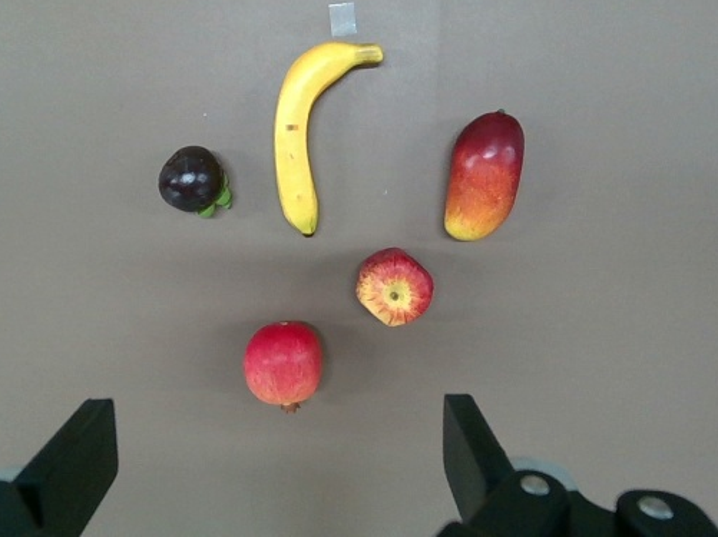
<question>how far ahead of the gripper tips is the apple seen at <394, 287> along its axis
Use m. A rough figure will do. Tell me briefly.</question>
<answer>0.33 m ahead.</answer>
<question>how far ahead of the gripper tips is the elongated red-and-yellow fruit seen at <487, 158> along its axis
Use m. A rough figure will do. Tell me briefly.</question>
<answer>0.33 m ahead.</answer>
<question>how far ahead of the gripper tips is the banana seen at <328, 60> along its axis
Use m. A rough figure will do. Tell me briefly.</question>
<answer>0.36 m ahead.</answer>
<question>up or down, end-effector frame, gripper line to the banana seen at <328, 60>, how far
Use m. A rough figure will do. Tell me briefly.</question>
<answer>That's 0.16 m up, gripper frame.</answer>
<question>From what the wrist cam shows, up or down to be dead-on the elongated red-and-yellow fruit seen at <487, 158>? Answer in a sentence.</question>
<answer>Shift up, then it points at the elongated red-and-yellow fruit seen at <487, 158>.</answer>
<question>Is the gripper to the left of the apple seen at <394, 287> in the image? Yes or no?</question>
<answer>Yes.</answer>
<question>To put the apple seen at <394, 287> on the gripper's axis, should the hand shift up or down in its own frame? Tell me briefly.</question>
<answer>Move down.</answer>
